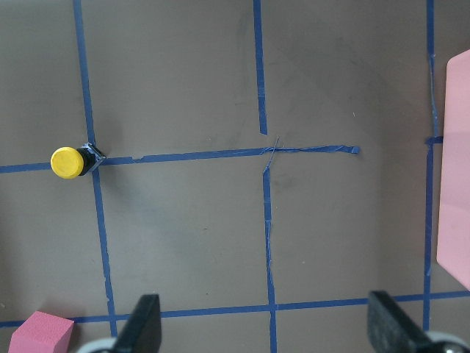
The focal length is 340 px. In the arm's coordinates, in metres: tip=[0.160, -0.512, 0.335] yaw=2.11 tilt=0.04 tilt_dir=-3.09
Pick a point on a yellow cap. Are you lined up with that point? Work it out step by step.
Yellow cap: at (66, 159)
Where the gripper would land: (243, 201)
Offset right in the picture ≈ -0.211 m
Offset up in the picture ≈ 0.066 m
Picture right, in the arm's axes = (cos(yaw), sin(yaw)) = (cos(2.11), sin(2.11)) = (-0.513, 0.858)
Picture up, in the arm's axes = (-sin(yaw), cos(yaw)) = (-0.858, -0.513)
Move = offset right × picture right + offset up × picture up = -0.211 × (-0.513, 0.858) + 0.066 × (-0.858, -0.513) = (0.052, -0.215) m
Target = tip + move = (0.160, -0.512) + (0.052, -0.215) = (0.212, -0.727) m
Length of the move = √(0.052² + (-0.215)²) = 0.221 m
Lined up (within 0.02 m)? 0.221 ≥ 0.02, so no
